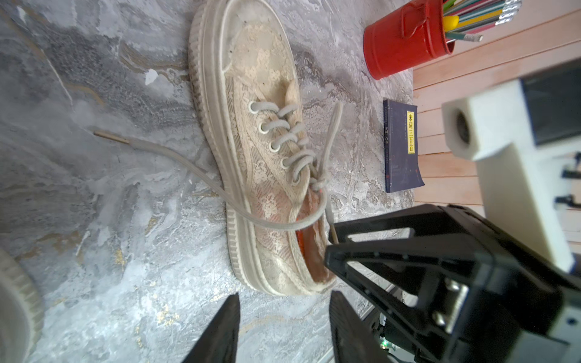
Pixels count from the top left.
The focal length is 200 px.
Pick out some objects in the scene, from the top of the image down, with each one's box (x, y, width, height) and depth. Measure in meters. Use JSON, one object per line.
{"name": "beige lace sneaker", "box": [96, 0, 246, 296], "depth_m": 0.148}
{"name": "red metal bucket", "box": [363, 0, 92, 80], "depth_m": 0.304}
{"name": "colored pencil", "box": [445, 32, 38, 10], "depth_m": 0.265}
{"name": "dark blue book", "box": [384, 100, 41, 92], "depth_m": 0.455}

